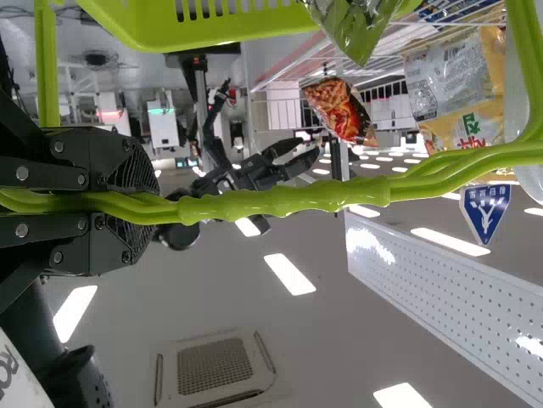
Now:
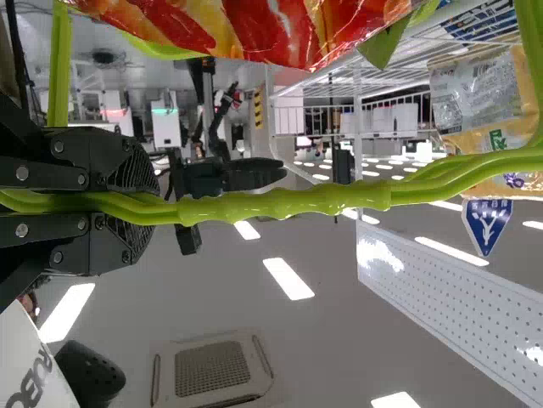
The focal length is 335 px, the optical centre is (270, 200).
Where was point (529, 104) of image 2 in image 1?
[498, 87]
